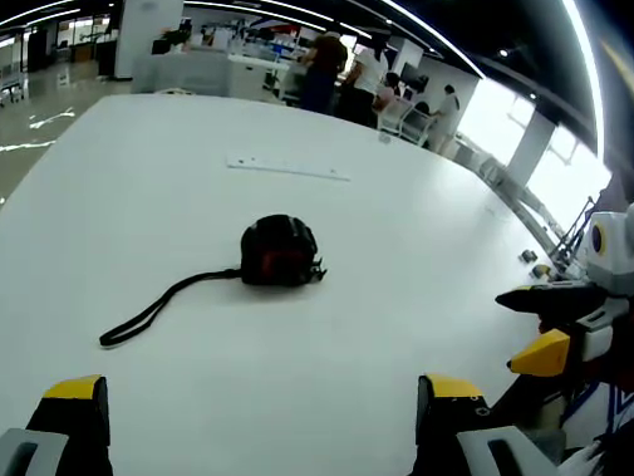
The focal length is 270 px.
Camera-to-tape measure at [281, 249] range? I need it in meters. Close to 0.281 metres.
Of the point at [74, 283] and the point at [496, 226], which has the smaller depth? Going with the point at [74, 283].
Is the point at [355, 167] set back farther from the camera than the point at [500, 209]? No.
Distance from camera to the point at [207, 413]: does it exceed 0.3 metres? No.
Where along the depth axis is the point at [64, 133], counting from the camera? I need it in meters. Around 0.412 metres.
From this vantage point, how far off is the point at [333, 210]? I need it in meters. 0.511 metres from the camera.
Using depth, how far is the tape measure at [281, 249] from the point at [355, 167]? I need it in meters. 0.524 metres or so.
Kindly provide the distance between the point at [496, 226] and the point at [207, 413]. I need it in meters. Around 1.176 metres, point to point.
